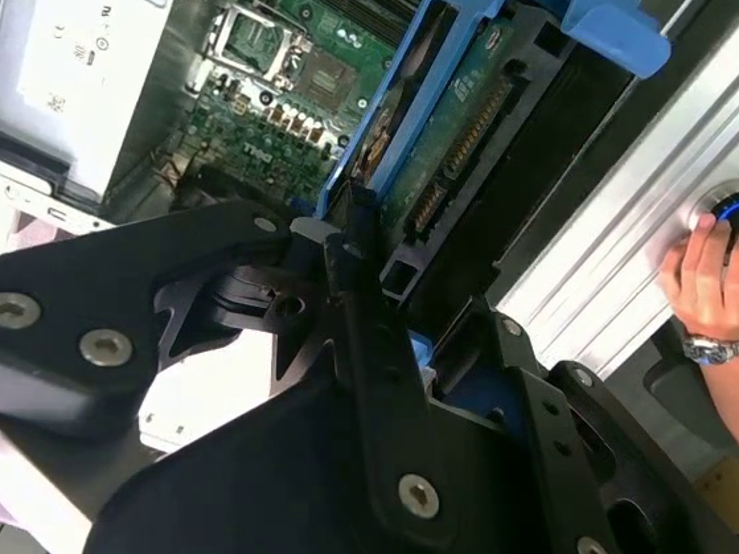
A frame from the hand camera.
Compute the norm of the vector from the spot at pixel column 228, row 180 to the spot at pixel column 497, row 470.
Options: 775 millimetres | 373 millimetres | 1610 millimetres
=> 373 millimetres
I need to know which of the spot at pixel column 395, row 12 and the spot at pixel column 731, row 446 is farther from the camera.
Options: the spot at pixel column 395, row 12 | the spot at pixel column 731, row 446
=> the spot at pixel column 731, row 446
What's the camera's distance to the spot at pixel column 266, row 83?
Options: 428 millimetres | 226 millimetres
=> 428 millimetres
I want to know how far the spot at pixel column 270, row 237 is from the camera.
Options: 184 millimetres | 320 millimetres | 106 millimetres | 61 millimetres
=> 106 millimetres
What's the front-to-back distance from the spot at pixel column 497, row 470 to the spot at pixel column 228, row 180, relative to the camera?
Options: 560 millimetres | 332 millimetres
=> 332 millimetres
